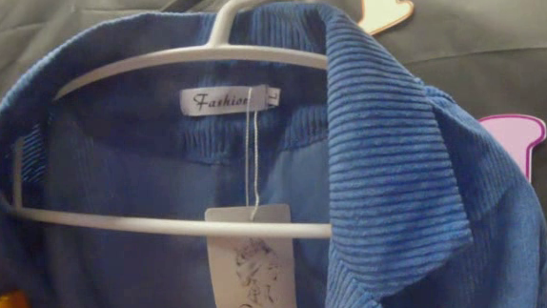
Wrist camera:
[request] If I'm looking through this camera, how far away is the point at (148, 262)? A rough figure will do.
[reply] 14cm
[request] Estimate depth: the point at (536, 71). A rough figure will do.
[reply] 32cm
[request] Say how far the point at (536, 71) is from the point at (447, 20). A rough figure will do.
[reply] 21cm
